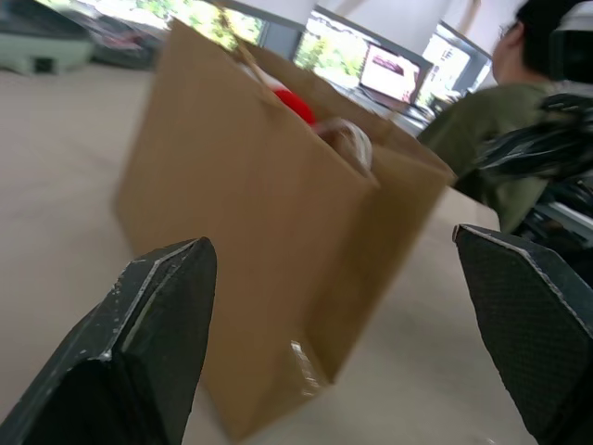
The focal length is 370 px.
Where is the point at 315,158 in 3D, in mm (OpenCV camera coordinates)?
(7, -24, 133)

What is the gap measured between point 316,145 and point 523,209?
0.844m

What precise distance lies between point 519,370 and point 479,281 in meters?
0.022

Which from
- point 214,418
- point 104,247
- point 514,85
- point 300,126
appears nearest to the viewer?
point 300,126

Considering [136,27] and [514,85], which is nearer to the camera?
[136,27]

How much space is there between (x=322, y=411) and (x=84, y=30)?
0.538 m

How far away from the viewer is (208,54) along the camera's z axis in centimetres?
18.3

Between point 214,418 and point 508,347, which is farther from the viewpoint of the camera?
point 214,418

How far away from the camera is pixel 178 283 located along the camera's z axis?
0.231 feet

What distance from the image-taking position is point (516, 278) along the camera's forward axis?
0.073 m

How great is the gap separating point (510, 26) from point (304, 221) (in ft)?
3.175

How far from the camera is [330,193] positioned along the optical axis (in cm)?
13.2

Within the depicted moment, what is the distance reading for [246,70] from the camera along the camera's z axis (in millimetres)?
164

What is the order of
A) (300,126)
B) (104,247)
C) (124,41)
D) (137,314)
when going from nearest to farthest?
(137,314)
(300,126)
(104,247)
(124,41)

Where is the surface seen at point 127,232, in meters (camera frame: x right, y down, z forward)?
(-0.115, 0.005, 0.252)

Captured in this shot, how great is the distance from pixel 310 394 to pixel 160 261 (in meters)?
0.158

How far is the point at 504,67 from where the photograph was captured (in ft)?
2.788

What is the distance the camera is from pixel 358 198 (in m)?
0.127

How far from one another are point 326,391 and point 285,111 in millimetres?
155

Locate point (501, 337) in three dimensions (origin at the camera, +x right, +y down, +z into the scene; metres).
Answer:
(0.044, 0.024, 0.078)

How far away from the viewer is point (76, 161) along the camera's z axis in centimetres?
29.9

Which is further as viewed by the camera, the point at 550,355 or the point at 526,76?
the point at 526,76

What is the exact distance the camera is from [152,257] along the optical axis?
0.076 m
